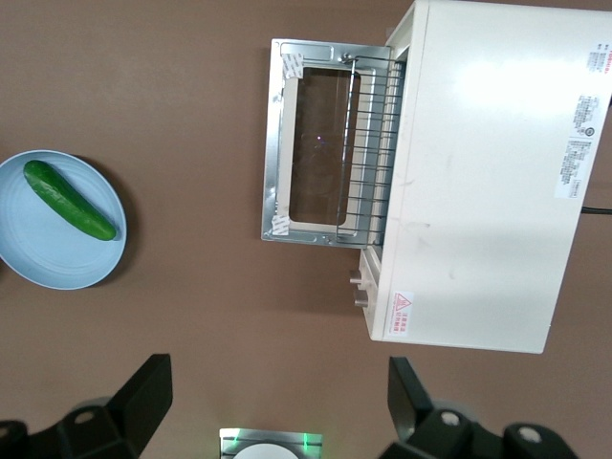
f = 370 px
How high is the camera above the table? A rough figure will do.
Around 58 cm.
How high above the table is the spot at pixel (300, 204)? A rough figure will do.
Around 0 cm.
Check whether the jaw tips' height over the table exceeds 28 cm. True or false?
True.
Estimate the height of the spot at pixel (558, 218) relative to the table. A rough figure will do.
Around 21 cm.
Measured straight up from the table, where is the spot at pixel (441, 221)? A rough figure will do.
Around 21 cm.
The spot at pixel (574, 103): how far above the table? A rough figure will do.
Around 21 cm.
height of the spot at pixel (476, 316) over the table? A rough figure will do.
Around 21 cm.
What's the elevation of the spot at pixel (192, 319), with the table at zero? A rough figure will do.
Around 0 cm.
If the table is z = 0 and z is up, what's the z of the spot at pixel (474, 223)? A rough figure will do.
Around 21 cm.
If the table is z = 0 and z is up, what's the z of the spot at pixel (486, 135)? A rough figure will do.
Around 21 cm.
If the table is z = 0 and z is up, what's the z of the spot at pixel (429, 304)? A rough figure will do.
Around 21 cm.
